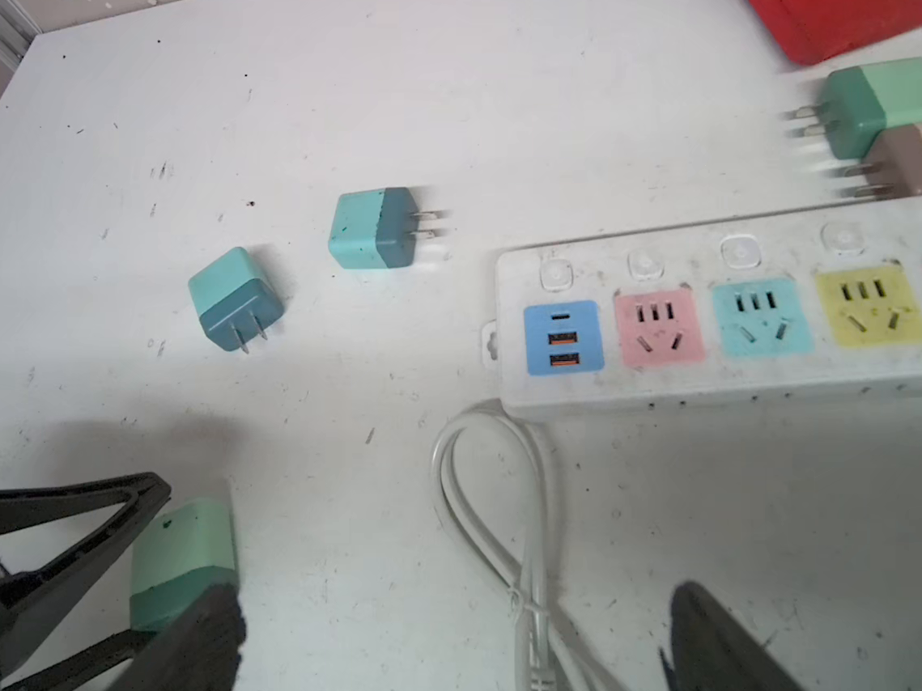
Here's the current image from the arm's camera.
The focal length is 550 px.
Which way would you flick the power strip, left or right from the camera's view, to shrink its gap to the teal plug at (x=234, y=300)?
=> left
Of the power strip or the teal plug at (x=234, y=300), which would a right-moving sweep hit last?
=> the power strip
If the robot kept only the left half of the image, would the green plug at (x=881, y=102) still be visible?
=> no
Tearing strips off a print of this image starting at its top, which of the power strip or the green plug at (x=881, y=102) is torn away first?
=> the green plug
